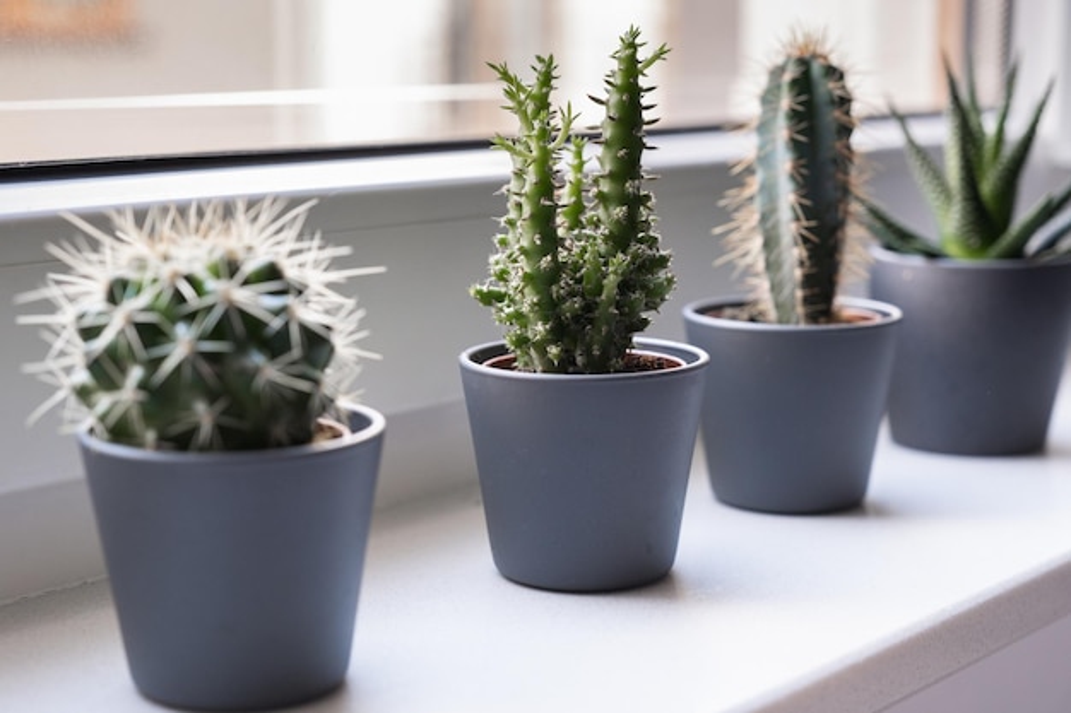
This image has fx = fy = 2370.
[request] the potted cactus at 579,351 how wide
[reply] 0.072 m
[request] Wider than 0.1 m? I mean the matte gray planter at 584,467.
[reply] No
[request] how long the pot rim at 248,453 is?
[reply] 0.079 m
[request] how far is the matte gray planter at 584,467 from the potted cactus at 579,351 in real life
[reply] 0.036 m
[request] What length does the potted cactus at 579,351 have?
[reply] 0.167 m
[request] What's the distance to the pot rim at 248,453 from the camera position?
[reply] 0.606 m
